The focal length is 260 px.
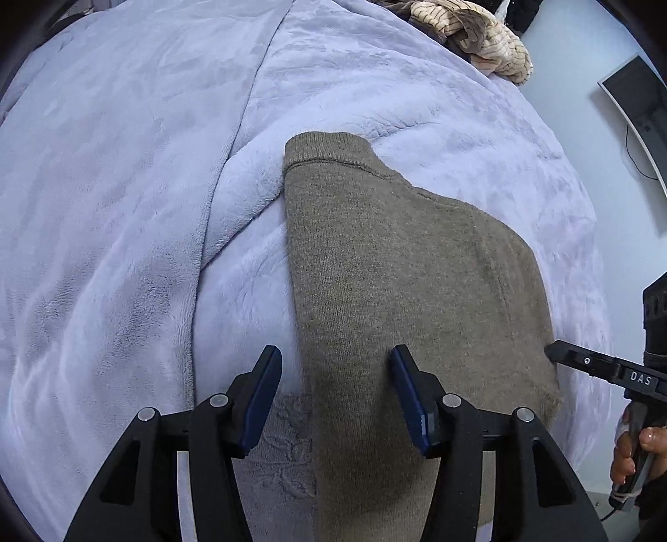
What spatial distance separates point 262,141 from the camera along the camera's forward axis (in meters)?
0.180

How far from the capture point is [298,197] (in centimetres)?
14.3

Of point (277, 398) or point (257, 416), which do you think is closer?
point (257, 416)

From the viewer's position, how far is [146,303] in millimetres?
124

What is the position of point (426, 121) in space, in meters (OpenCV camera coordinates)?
(0.107, -0.189, 0.244)

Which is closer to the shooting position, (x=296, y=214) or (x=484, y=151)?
(x=296, y=214)

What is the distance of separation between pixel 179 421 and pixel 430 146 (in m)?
0.308

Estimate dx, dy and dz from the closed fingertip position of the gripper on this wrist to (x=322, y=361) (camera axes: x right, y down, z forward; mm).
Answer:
(-6, 3, -12)

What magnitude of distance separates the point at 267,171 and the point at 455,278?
15.3 centimetres

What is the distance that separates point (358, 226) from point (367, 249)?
0.046ft

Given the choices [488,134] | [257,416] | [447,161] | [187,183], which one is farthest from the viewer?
[488,134]

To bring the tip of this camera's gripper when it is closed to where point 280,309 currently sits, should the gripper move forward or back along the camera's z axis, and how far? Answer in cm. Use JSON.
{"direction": "forward", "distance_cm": 2.7}

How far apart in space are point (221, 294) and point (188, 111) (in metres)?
0.178

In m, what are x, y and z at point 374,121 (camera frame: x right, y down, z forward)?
(0.038, -0.158, 0.214)

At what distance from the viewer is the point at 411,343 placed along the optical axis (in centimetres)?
13.1

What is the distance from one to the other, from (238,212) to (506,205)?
0.994ft

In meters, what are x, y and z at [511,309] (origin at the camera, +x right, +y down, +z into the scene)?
(0.140, 0.021, 0.168)

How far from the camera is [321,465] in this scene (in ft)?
0.351

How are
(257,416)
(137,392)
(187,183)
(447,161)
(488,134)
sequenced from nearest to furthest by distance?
(257,416), (137,392), (187,183), (447,161), (488,134)

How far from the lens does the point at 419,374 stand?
0.304ft

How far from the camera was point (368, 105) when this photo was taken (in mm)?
217

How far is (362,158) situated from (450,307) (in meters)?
0.116

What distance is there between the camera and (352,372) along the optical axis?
0.373 feet

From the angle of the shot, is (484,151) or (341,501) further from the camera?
(484,151)

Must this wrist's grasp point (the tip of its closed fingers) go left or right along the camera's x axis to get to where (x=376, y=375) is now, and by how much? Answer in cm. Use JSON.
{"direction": "right", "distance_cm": 2.0}

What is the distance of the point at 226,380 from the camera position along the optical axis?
13.9 cm

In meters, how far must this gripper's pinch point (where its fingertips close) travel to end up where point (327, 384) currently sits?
0.021
